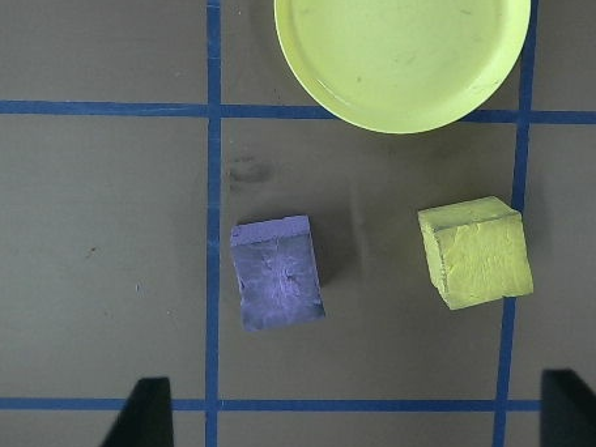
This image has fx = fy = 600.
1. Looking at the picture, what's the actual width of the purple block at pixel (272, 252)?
5.4 cm, roughly.
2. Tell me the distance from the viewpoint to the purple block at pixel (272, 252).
Somewhere near 41.4 cm.
